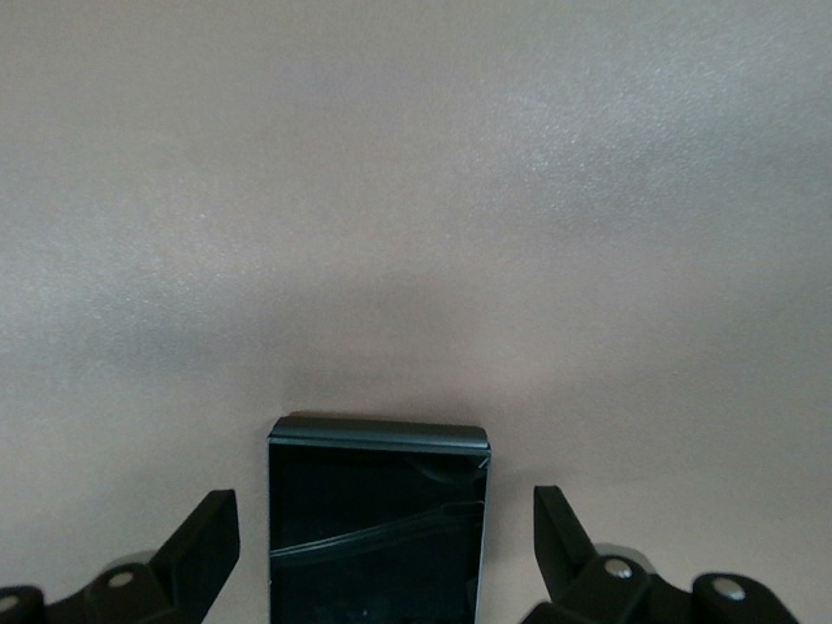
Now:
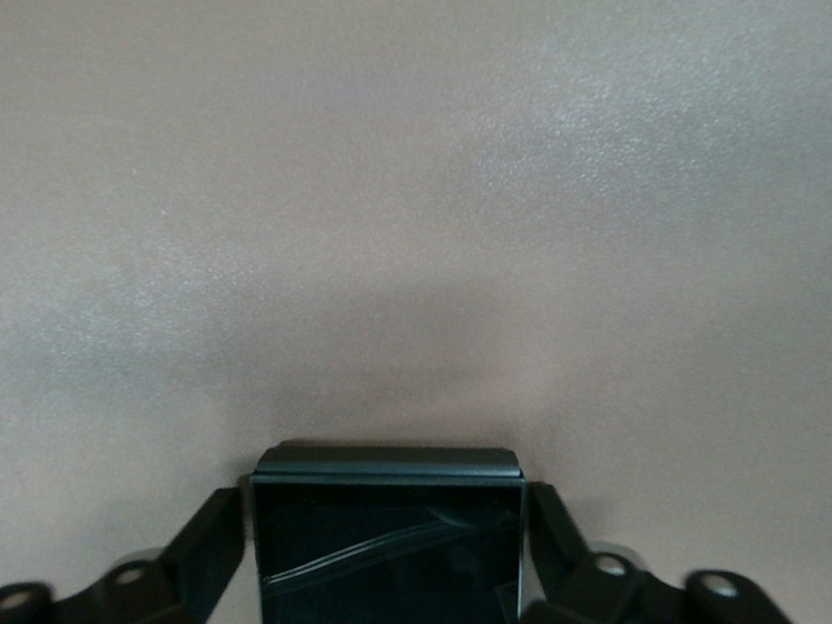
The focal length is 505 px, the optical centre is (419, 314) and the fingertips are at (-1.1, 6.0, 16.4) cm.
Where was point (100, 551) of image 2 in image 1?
[132, 499]
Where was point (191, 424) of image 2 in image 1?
[215, 394]
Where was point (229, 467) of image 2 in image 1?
[246, 431]
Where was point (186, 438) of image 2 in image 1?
[210, 406]
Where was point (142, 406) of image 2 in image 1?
[174, 376]
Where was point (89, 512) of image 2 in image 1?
[124, 464]
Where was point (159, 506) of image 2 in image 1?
[184, 462]
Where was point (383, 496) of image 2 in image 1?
[375, 459]
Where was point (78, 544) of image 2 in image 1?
[114, 490]
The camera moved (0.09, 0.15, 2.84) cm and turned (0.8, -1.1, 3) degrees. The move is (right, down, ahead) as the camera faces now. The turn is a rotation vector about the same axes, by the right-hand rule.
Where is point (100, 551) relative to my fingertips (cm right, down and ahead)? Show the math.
Same point in image 1: (132, 499)
Lens distortion: small
Without the rotation = (132, 499) rotated by (-0.8, 1.1, -3) degrees = (153, 520)
Parallax in x = 153 - 100 = 53 px
Pixels from centre = 153 - 419 = -266 px
Depth = (focal length · move right - pixels from centre · move ahead) / parallax = (505 · 0.09 - (-266) · 2.84) / 53 = (45.45 - (-755.44)) / 53 = 800.89 / 53 = 15.1 cm
Right of the camera ≈ -9.7 cm
Down from the camera ≈ 7.2 cm
Offset = (right, down, depth) - fingertips = (-9.7, 7.2, 15.1) - (-1.1, 6.0, 16.4) = (-8.6, 1.2, -1.3) cm
Is that point where the fingertips would close? no
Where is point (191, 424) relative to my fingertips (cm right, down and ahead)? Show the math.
Same point in image 1: (215, 394)
Lens distortion: small
Without the rotation = (215, 394) rotated by (-0.8, 1.1, -3) degrees = (230, 411)
Parallax in x = 230 - 191 = 39 px
Pixels from centre = 230 - 419 = -189 px
Depth = (focal length · move right - pixels from centre · move ahead) / parallax = (505 · 0.09 - (-189) · 2.84) / 39 = (45.45 - (-536.76)) / 39 = 582.21 / 39 = 14.9 cm
Right of the camera = (x - centre x) · depth / focal length = (191 - 419) · 14.9 / 505 = -6.7 cm
Down from the camera = (y - centre y) · depth / focal length = (424 - 314) · 14.9 / 505 = 3.2 cm
Offset = (right, down, depth) - fingertips = (-6.7, 3.2, 14.9) - (-1.1, 6.0, 16.4) = (-5.6, -2.8, -1.5) cm
Is that point where the fingertips would close? no
